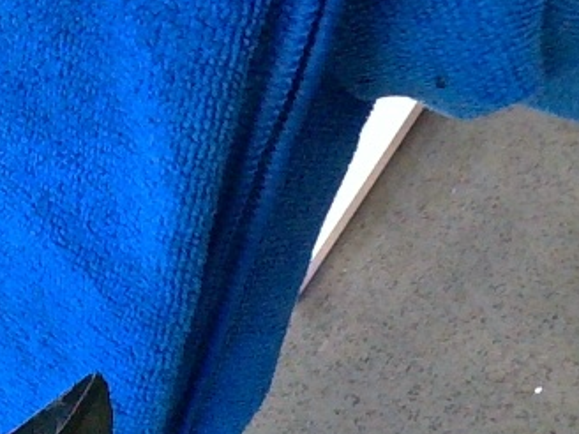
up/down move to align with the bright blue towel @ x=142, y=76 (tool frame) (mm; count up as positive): 33
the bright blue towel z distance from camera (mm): 124
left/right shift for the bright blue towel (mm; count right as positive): -42
